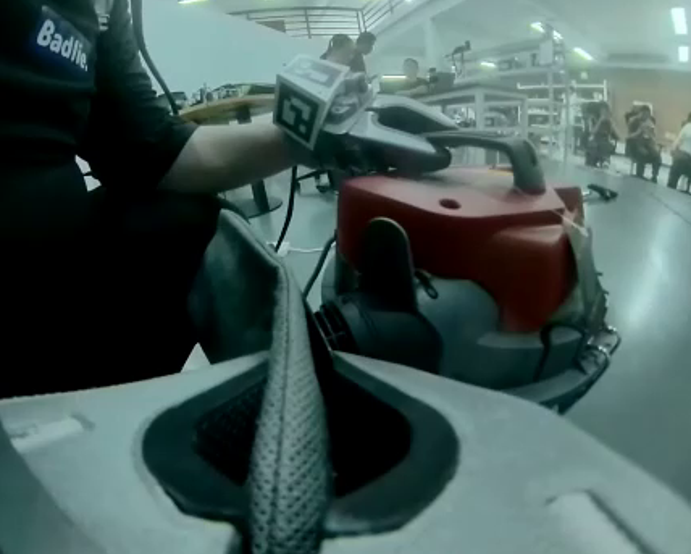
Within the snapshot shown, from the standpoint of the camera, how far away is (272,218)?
145.4 cm

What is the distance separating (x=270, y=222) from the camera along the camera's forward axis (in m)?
1.410

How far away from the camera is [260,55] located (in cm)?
273.5

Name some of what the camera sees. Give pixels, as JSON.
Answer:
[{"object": "black port", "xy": [385, 259]}, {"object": "vacuum", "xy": [470, 228]}]

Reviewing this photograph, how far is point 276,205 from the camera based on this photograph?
165.5 centimetres

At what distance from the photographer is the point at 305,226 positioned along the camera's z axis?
4.180 ft
